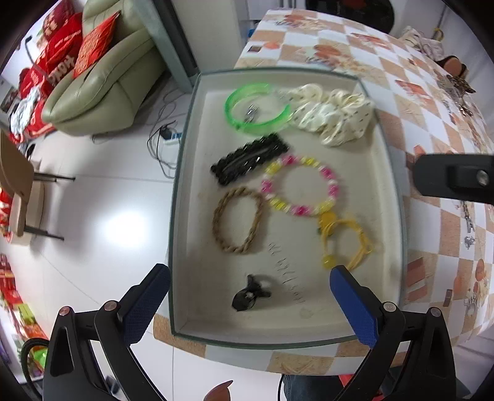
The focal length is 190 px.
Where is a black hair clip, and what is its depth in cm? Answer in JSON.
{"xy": [254, 153], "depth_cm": 18.4}
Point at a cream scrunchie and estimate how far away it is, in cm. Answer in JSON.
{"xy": [340, 116], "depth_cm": 15.8}
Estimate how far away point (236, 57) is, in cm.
74.8
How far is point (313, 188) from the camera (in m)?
0.177
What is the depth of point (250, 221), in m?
0.176
